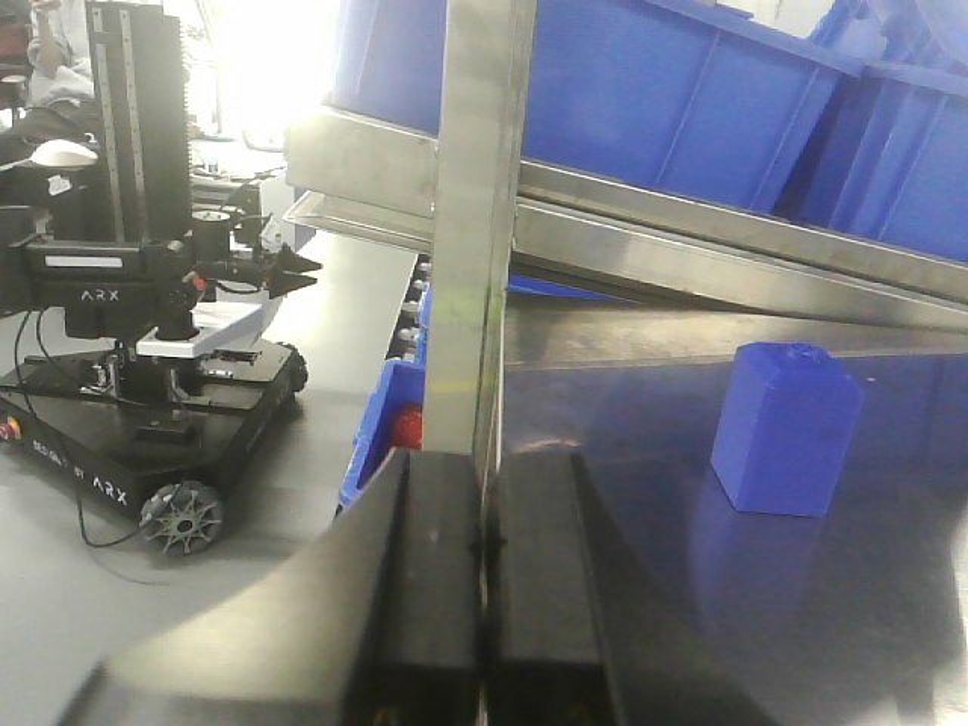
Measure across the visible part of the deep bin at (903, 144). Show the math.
True size ≈ 14.2 cm
Endpoints: (880, 239), (923, 69)
Size in pixels = √((923 − 880)² + (239 − 69)²) = 175 px
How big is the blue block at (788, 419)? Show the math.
True size ≈ 8.1 cm
Endpoints: (766, 512), (807, 344)
Size in pixels = √((807 − 766)² + (512 − 344)²) = 173 px
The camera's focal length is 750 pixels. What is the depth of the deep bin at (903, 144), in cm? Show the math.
Distance from the camera = focal length × true size / size in pixels = 750 × 14.2 / 175 = 60.9 cm
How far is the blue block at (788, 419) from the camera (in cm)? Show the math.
Distance from the camera = focal length × true size / size in pixels = 750 × 8.1 / 173 = 35.1 cm
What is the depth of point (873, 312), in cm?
62.0
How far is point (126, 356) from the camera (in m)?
1.431
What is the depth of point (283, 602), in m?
0.073
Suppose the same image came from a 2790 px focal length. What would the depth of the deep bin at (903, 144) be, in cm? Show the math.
Distance from the camera = focal length × true size / size in pixels = 2790 × 14.2 / 175 = 226.4 cm
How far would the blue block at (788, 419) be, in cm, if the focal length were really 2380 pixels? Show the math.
Distance from the camera = focal length × true size / size in pixels = 2380 × 8.1 / 173 = 111.4 cm
